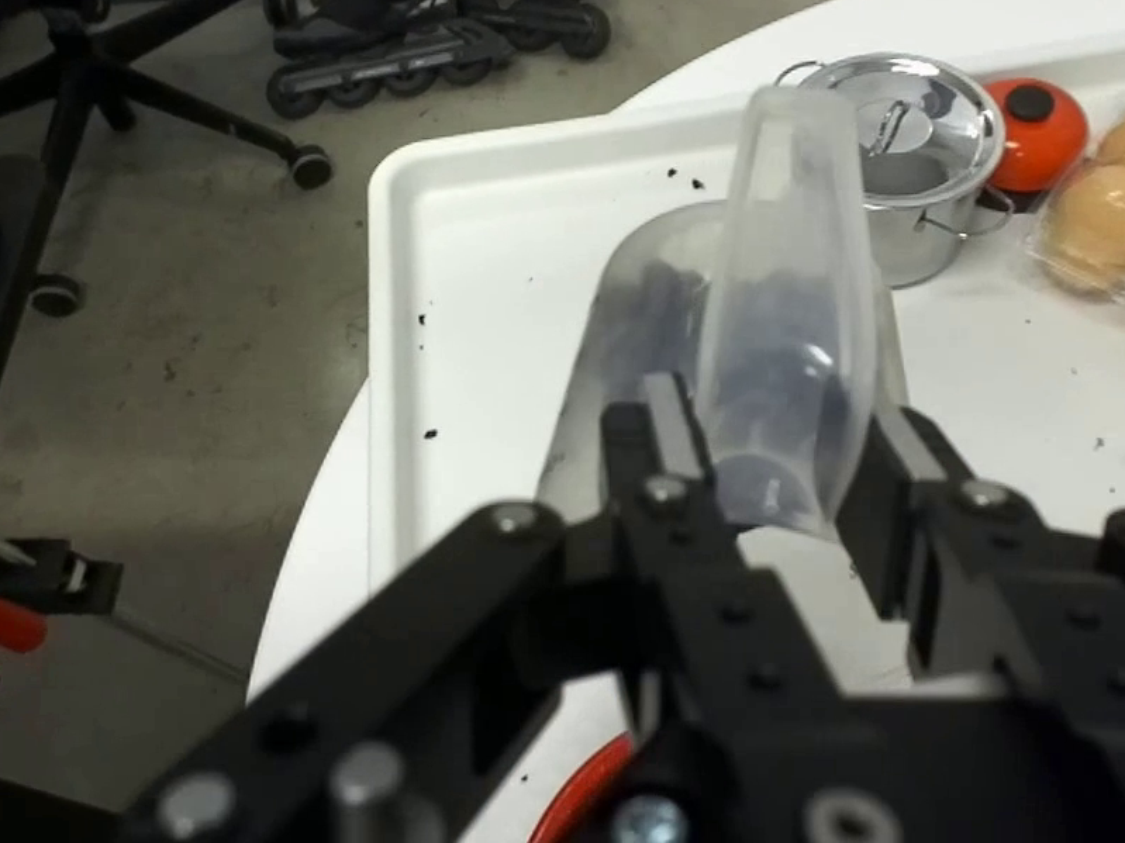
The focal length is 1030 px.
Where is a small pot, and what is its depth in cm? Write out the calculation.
Position in the image: (932, 120)
Opposite edges: (880, 54), (962, 243)
Size in the image = √((962 - 880)² + (243 - 54)²) = 206 px
Real size ≈ 9.7 cm
Depth = focal length · real size / size in the image = 1030 · 9.7 / 206 = 48.5 cm
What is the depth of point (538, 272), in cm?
54.4
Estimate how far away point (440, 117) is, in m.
1.605
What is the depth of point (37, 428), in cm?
139.2
